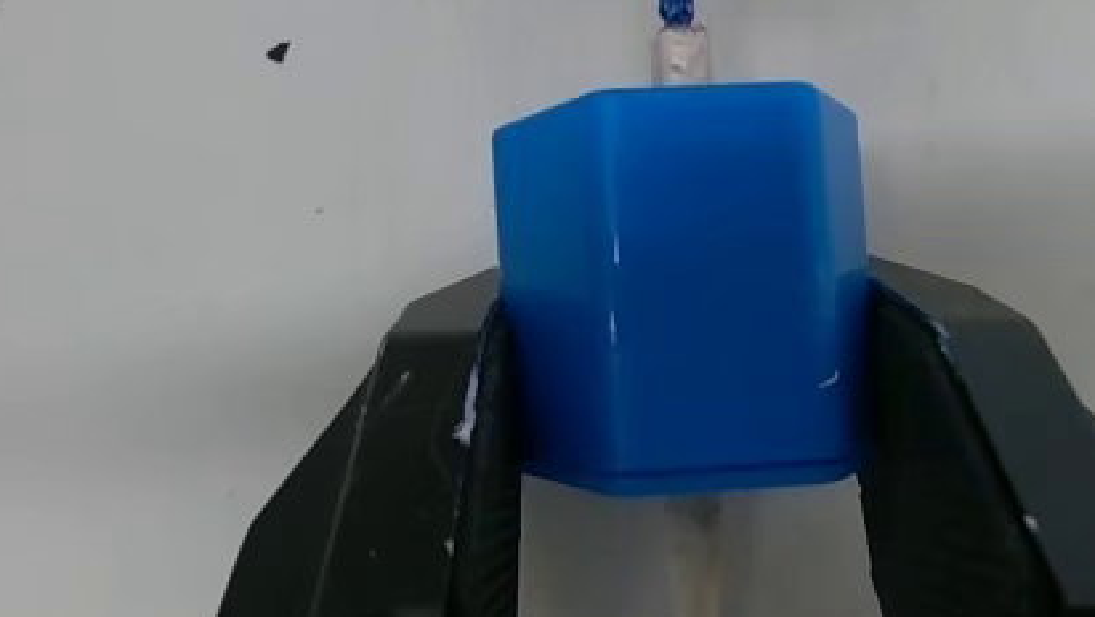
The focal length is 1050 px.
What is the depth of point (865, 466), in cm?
8.2
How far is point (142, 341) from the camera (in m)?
0.105
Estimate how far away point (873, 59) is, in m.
0.109
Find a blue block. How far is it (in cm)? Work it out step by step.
Position in the image: (681, 285)
Endpoints: (672, 85), (696, 494)
Size in pixels = √((696 - 672)² + (494 - 85)²) = 410 px
Physical size ≈ 3.1 cm
Depth = focal length · physical size / size in pixels = 1050 · 3.1 / 410 = 7.9 cm
